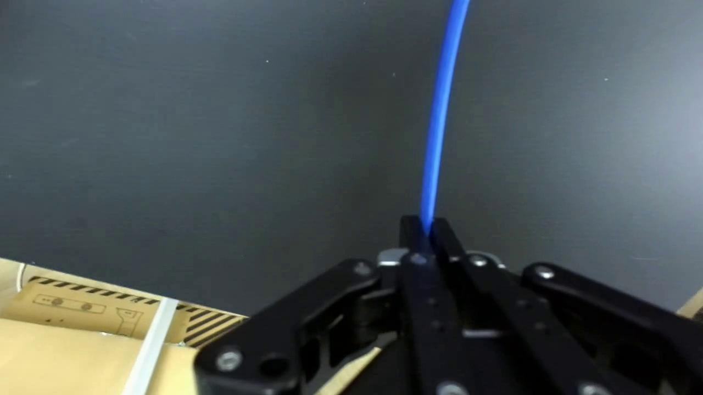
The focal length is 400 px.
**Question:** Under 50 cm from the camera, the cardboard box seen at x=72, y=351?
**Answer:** No

